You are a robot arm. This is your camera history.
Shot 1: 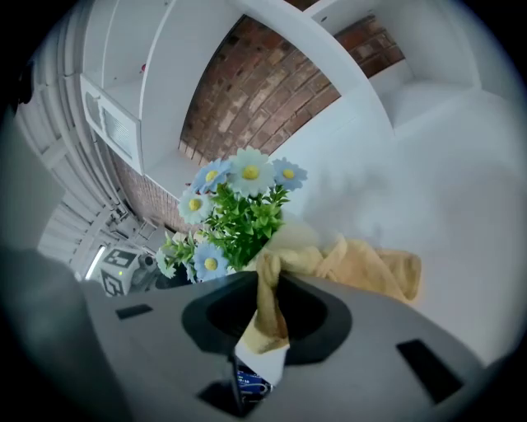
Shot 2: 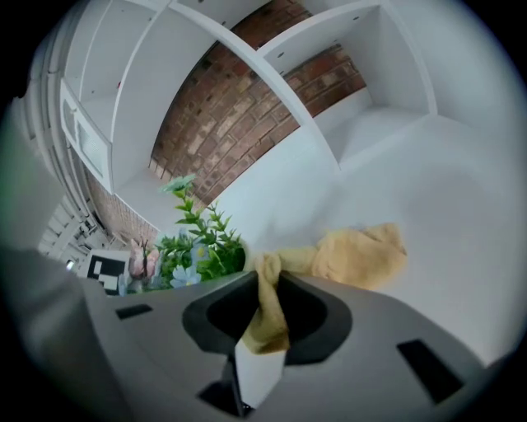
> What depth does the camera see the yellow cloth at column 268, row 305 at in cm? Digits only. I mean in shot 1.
9.0
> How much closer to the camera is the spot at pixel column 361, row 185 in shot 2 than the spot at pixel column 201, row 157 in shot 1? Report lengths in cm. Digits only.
51.9
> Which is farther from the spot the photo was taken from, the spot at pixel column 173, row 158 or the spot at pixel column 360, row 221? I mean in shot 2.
spot at pixel column 173, row 158
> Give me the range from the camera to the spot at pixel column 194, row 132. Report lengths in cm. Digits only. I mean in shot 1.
57.4
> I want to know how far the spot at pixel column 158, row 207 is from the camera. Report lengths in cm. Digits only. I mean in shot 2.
52.4
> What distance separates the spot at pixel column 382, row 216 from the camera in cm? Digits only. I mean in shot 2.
12.9
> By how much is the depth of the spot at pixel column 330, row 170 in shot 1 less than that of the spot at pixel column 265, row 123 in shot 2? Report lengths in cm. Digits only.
17.5
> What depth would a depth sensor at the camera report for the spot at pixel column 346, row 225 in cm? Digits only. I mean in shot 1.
17.2
